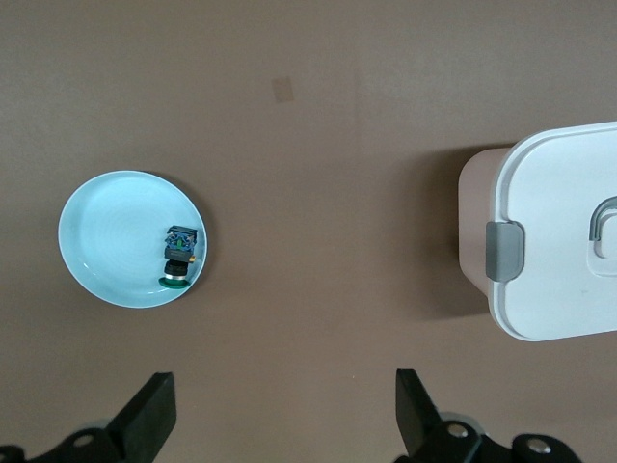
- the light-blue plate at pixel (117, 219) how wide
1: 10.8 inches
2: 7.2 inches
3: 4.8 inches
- 2
